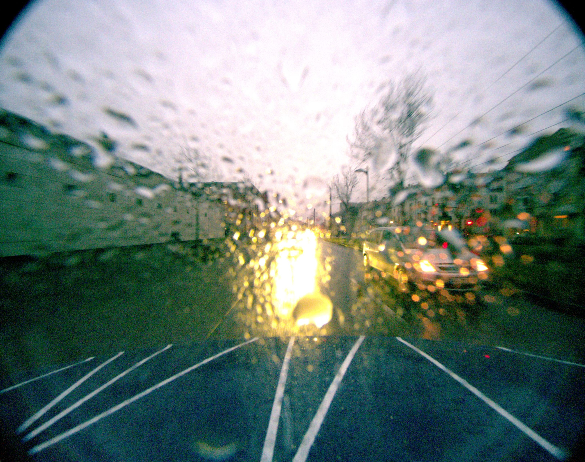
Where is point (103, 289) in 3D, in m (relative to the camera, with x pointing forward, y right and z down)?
(5.63, -5.22, 1.54)

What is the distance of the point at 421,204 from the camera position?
2471 inches

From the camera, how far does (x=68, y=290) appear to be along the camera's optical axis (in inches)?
216

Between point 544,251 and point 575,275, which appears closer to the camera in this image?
point 575,275

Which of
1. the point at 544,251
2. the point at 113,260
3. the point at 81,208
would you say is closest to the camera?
the point at 113,260

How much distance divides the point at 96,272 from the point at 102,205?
7798 mm

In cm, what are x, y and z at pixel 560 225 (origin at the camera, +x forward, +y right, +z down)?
(2945, 3823, -106)

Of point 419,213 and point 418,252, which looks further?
point 419,213

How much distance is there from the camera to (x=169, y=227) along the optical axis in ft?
64.6

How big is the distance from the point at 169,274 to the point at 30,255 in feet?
25.4

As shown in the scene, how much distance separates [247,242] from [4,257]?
17164 mm

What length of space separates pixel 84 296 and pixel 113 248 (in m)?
11.1

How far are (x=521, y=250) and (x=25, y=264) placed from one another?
88.7 ft

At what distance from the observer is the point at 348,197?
78.1ft

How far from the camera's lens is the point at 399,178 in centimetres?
1082

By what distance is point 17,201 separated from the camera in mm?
9003

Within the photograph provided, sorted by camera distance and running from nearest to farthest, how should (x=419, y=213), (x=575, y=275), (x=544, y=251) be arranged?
(x=575, y=275), (x=544, y=251), (x=419, y=213)

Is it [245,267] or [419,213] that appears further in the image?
[419,213]

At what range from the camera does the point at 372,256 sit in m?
6.88

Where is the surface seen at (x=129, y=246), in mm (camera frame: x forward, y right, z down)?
(15011, -11997, 921)

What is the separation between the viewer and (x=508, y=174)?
3655 cm

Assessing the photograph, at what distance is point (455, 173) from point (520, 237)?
2655cm

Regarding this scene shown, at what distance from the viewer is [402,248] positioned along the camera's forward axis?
676cm
